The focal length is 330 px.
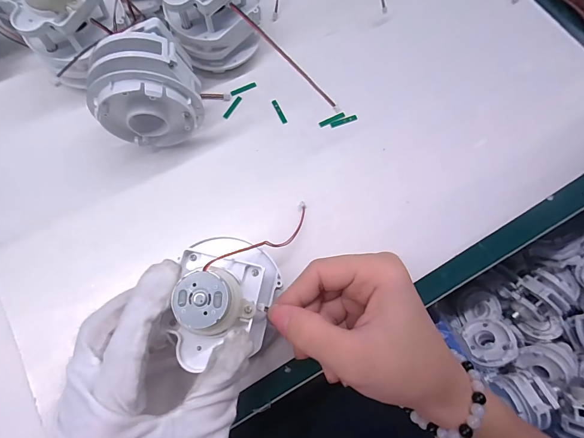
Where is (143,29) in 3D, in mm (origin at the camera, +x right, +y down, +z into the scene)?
(-96, -122, 209)

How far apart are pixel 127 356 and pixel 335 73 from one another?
246 millimetres

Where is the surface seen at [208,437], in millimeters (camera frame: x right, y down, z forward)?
(-38, 100, 150)

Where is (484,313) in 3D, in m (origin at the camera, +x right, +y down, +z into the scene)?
(0.309, 0.152, 0.556)

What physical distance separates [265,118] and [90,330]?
0.611ft

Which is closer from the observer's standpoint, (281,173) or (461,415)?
(461,415)

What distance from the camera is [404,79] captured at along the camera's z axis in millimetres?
266

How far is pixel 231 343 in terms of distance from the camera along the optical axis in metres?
0.144

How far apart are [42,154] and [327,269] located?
0.233m

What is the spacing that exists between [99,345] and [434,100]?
27.0 cm

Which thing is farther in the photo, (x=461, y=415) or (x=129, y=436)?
(x=461, y=415)

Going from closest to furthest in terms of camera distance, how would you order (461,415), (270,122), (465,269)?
(461,415) → (465,269) → (270,122)

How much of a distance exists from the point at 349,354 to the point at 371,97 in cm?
19.7

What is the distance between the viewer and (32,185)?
23.5 centimetres

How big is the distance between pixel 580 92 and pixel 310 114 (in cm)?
20.6

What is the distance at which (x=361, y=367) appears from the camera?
14.8 centimetres

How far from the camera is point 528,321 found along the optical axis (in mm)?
554

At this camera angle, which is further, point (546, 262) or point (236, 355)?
point (546, 262)

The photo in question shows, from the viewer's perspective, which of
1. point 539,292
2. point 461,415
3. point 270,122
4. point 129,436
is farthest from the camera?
point 539,292

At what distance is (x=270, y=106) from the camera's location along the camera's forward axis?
263 mm

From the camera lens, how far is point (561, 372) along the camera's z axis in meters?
0.496

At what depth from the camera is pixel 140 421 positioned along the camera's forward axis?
0.141 metres

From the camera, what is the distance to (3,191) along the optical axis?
9.07 inches
